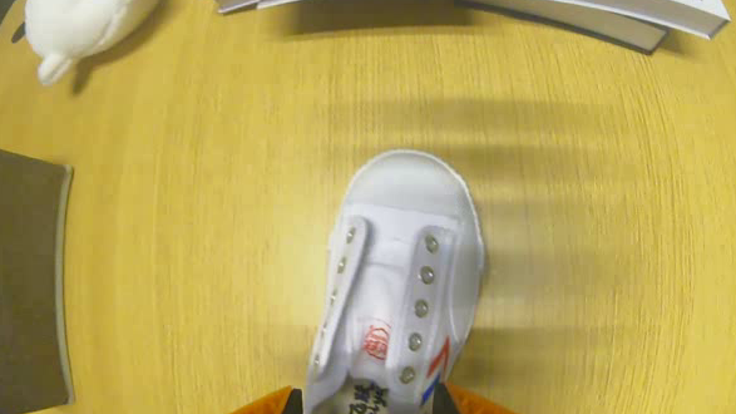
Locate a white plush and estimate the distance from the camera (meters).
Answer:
[90, 1], 0.263 meters

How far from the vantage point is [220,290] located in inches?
10.95

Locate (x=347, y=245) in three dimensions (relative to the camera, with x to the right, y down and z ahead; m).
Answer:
(-0.010, 0.022, 0.207)

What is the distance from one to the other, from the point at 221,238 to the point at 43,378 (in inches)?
9.94

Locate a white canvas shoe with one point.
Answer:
(404, 265)

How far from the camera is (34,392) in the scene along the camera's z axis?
245 millimetres

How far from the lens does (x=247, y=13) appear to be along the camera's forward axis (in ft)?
1.049

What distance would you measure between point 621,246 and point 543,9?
202 mm

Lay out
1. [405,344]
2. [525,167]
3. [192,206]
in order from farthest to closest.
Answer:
[192,206]
[525,167]
[405,344]

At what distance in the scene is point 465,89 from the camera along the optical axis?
0.269 m

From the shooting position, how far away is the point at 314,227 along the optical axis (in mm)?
273

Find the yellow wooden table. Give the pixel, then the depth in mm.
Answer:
[630, 265], 228 mm

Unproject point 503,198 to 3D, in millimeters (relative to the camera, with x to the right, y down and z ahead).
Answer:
(86, -7, 252)

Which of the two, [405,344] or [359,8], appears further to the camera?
[359,8]

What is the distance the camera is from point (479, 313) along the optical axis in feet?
0.795

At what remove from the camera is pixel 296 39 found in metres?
0.303

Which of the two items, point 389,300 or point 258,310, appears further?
point 258,310

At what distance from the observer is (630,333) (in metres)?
0.220

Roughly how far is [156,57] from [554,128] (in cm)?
35.2

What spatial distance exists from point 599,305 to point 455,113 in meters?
0.174
